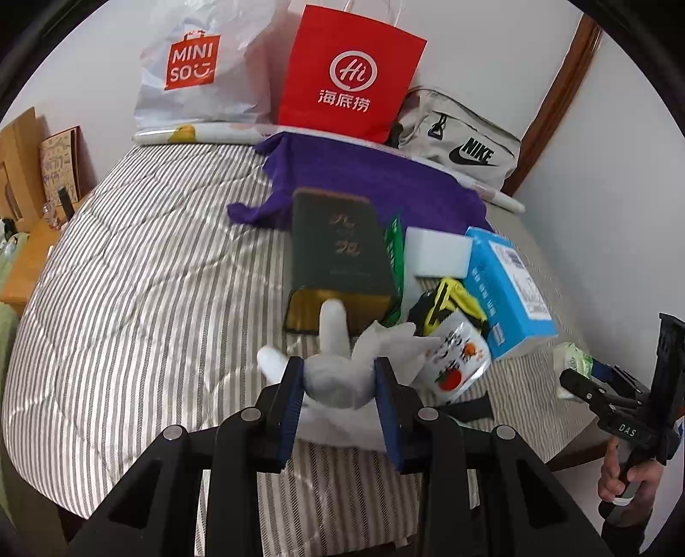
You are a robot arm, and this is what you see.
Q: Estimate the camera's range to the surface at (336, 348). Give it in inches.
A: 6.1 inches
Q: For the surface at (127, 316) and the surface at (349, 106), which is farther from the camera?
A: the surface at (349, 106)
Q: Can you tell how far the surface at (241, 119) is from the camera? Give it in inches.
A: 13.6 inches
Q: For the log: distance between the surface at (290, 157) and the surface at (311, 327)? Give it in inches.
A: 10.3 inches
